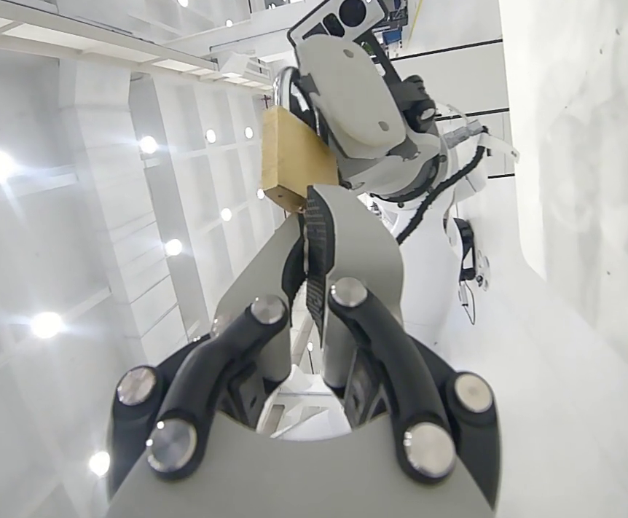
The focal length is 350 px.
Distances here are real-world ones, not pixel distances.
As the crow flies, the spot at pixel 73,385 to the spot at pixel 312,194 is 15 feet.
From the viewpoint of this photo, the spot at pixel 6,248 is 10 feet away.
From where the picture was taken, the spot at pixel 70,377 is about 12 feet away.
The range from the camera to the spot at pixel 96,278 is 13 feet.
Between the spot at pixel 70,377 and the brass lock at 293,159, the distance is 15 feet.
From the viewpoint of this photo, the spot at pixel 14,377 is 10 feet away.
